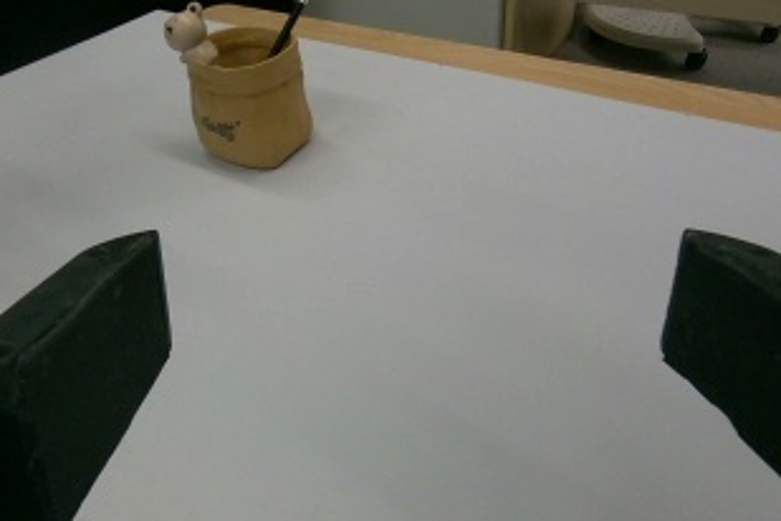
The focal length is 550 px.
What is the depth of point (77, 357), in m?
0.065
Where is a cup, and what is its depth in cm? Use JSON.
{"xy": [248, 97], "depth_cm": 35.1}
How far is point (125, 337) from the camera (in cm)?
7.5
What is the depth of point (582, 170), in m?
0.350
